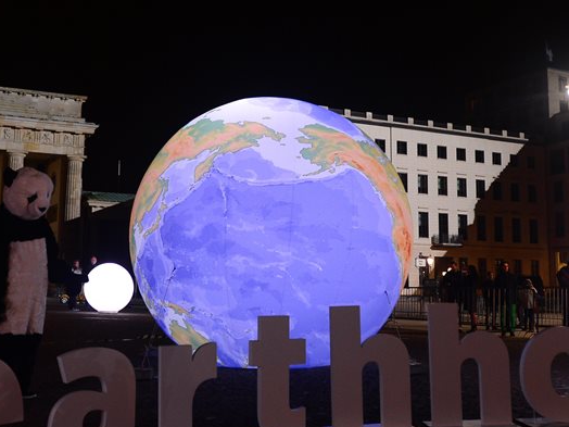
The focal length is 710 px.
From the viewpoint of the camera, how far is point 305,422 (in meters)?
6.24

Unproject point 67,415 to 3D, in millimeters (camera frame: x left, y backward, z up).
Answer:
(1494, -4879, -1390)

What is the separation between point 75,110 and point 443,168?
106 ft

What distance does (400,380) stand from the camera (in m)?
6.15

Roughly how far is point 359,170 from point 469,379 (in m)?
3.46

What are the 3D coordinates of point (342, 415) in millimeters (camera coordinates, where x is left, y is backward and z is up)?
(-485, -5980, -1693)

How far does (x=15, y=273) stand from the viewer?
6931 millimetres

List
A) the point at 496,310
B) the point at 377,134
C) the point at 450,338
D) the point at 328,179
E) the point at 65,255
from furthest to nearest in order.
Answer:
the point at 377,134, the point at 65,255, the point at 496,310, the point at 328,179, the point at 450,338

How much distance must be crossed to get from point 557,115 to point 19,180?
66719 millimetres

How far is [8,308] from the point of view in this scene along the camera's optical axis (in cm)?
690

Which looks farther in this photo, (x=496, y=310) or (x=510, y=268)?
(x=510, y=268)

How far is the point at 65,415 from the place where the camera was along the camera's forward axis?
487 cm

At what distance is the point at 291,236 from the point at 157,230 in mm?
1718

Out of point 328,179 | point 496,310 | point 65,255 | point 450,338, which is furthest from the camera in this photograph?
point 65,255

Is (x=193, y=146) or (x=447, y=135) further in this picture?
(x=447, y=135)

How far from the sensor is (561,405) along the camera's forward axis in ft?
20.7

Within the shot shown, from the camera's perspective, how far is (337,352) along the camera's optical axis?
19.6ft

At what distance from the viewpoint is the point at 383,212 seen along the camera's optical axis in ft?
29.0

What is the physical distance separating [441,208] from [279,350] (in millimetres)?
58584

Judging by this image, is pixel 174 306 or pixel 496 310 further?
pixel 496 310

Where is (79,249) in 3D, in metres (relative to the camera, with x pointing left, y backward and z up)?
(14.27, -49.22, -2.49)

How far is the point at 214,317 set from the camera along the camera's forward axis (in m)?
8.27

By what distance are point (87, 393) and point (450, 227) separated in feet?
197
